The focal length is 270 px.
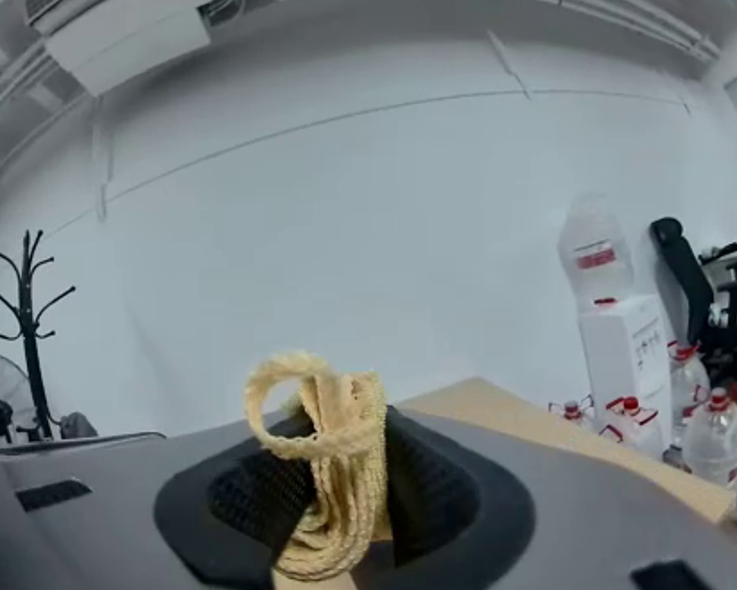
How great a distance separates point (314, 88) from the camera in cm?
134.6

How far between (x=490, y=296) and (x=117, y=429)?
2123 mm

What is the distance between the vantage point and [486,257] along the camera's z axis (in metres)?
1.280

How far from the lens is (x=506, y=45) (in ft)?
4.747

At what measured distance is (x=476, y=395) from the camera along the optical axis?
1.001m

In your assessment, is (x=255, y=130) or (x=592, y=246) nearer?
(x=592, y=246)

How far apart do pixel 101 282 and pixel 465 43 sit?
2.852 meters

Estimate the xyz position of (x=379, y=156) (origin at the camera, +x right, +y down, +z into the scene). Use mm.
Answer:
(63, -712, 1306)

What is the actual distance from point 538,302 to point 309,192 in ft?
4.183

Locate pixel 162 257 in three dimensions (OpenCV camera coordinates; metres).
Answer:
(-1.086, -0.183, 1.205)

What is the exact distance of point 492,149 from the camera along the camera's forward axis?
1342 mm

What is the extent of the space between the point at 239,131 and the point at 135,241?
86.7 centimetres

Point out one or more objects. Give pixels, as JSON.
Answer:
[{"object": "cloth", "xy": [320, 472]}]

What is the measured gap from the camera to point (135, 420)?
112.1 cm

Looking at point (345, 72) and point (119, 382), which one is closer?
point (119, 382)

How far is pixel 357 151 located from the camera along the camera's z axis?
1.305 meters

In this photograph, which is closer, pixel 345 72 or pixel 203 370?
pixel 203 370

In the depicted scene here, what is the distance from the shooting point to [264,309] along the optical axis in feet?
3.977
